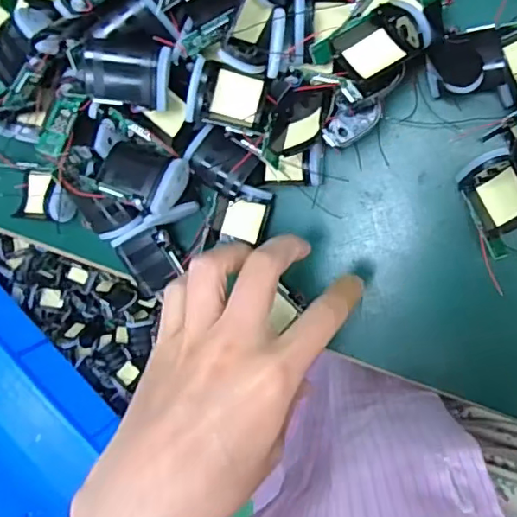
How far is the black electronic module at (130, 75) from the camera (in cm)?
30.1
